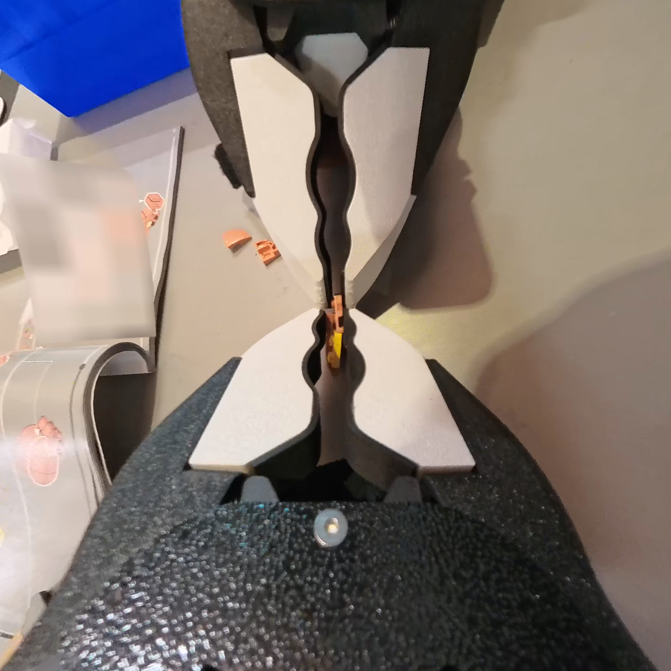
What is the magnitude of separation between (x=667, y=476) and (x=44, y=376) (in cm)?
28.5

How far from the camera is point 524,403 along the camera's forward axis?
0.124 m

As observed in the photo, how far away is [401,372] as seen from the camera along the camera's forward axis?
0.089 m

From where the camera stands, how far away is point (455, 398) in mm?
80

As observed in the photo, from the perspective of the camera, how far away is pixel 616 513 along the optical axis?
10.8cm

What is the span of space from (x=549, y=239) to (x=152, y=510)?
0.180m

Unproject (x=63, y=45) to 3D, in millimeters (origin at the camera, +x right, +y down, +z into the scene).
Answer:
(-211, -225, 219)

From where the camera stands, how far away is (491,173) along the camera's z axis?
0.151m

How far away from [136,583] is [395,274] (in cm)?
14.5

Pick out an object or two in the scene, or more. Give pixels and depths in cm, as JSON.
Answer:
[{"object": "beige table", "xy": [545, 181], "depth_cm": 14.3}]

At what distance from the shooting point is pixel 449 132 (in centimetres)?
16.3

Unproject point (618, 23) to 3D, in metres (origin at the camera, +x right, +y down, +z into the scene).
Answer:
(0.151, -0.167, 0.151)

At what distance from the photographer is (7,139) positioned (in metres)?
0.233

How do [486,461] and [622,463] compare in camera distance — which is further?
[622,463]

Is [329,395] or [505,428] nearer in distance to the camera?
[505,428]

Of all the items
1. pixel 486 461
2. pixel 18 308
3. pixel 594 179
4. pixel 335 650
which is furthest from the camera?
pixel 18 308

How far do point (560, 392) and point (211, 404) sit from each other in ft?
0.455

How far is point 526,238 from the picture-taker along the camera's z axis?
0.139 m
